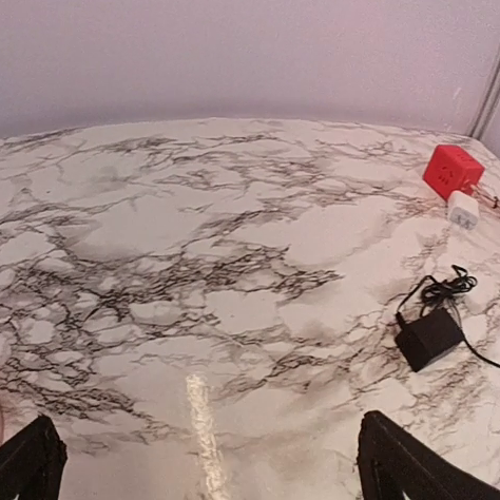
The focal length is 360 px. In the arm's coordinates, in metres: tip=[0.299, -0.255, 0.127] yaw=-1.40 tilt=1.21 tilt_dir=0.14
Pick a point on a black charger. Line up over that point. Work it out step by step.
Black charger: at (425, 339)
Where the gripper would land: (192, 488)
Gap right in the image ~ 0.172 m
Gap up in the image ~ 0.087 m
Image right, in the arm's axes = (cos(yaw), sin(yaw)) = (cos(-1.40), sin(-1.40)) = (0.170, -0.985)
Image up, in the arm's axes = (-sin(yaw), cos(yaw)) = (0.985, 0.170)
Move = gap right * image right + gap up * image up = 0.172 * (0.170, -0.985) + 0.087 * (0.985, 0.170) = (0.115, -0.155) m
New position = tip + move = (0.299, -0.255) + (0.115, -0.155) = (0.414, -0.410) m
Length of the move = sqrt(0.115**2 + (-0.155)**2) = 0.193 m
Lined up to begin with (within 0.02 m)? 0.193 >= 0.02, so no
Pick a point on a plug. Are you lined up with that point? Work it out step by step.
Plug: at (463, 207)
Where the gripper would land: (192, 488)
Gap right in the image ~ 0.325 m
Gap up in the image ~ 0.264 m
Image right, in the arm's axes = (cos(yaw), sin(yaw)) = (cos(-1.40), sin(-1.40)) = (0.170, -0.985)
Image up, in the arm's axes = (-sin(yaw), cos(yaw)) = (0.985, 0.170)
Move = gap right * image right + gap up * image up = 0.325 * (0.170, -0.985) + 0.264 * (0.985, 0.170) = (0.315, -0.275) m
New position = tip + move = (0.299, -0.255) + (0.315, -0.275) = (0.614, -0.530) m
Length of the move = sqrt(0.315**2 + (-0.275)**2) = 0.418 m
Lined up (within 0.02 m)? 0.418 >= 0.02, so no
